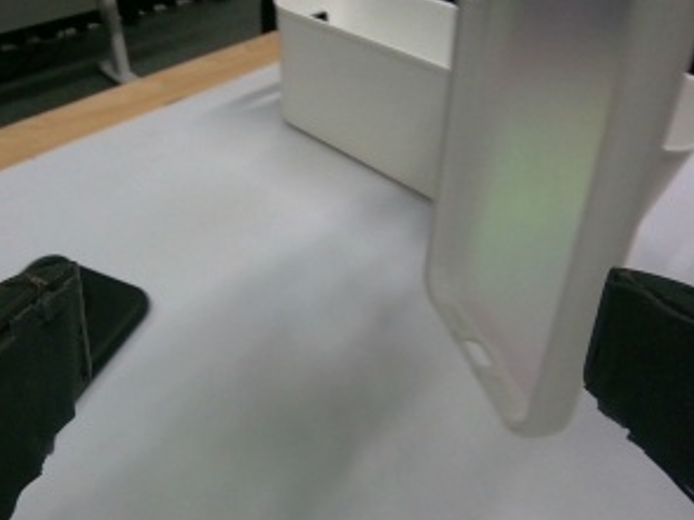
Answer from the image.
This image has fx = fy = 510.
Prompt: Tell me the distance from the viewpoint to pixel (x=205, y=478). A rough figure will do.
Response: About 0.21 m.

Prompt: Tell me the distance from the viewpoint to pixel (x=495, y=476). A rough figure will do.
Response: About 0.23 m.

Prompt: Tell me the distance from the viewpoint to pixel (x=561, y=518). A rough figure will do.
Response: About 0.22 m.

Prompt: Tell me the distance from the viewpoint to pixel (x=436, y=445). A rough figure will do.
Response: About 0.24 m.

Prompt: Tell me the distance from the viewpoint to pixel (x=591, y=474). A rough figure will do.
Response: About 0.24 m.

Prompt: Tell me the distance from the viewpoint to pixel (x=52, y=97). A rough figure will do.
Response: About 1.63 m.

